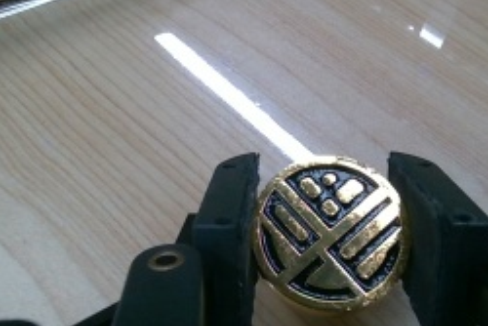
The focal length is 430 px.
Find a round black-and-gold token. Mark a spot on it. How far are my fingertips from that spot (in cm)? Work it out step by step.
Where the fingertips would meet: pixel (319, 180), depth ≈ 11.2 cm
Round black-and-gold token: pixel (330, 248), depth ≈ 7.1 cm
Forward = object depth - fingertip depth = 7.1 - 11.2 = -4.1 cm
Right of the fingertips ≈ -0.1 cm
Down from the fingertips ≈ 0.9 cm
Total distance = √(forward² + right² + down²) = √((-4.1)² + (-0.1)² + 0.9²) = 4.2 cm
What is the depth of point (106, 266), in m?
0.118
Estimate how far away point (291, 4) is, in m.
0.159
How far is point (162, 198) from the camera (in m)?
0.127
